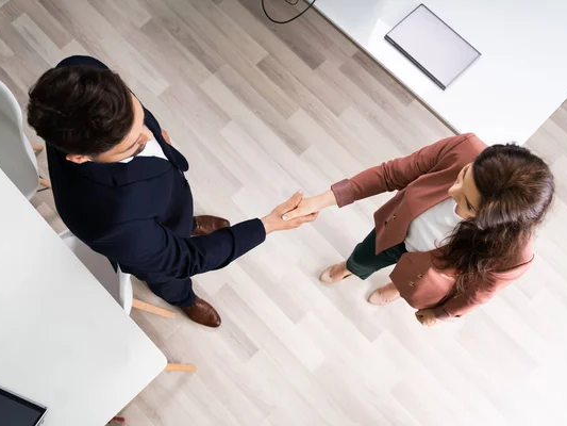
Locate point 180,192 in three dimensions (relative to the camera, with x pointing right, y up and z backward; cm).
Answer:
(-33, 7, -170)

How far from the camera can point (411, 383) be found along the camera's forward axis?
7.90ft

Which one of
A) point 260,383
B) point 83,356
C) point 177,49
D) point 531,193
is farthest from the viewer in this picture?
point 177,49

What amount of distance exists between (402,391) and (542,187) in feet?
4.60

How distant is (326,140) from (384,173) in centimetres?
99

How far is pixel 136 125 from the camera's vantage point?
4.12 ft

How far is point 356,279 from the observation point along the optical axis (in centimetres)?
252

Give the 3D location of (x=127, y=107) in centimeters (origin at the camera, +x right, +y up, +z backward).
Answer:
(-35, 24, -120)

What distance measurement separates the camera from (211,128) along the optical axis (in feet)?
8.80

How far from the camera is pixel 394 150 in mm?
2700

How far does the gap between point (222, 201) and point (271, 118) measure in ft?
1.62

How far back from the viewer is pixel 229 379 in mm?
2370

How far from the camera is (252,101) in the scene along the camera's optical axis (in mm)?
2733

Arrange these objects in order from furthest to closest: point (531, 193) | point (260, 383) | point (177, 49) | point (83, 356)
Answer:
point (177, 49) > point (260, 383) > point (83, 356) > point (531, 193)

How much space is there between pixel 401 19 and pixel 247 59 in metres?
0.79

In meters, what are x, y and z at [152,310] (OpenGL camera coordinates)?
(-0.55, -0.41, -2.26)

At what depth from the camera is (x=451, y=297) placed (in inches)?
72.5

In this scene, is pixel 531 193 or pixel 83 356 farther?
pixel 83 356

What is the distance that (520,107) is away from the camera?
248cm

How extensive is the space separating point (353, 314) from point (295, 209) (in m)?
0.85

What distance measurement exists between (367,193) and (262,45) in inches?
54.3

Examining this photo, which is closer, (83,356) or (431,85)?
(83,356)

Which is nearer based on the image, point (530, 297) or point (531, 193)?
point (531, 193)
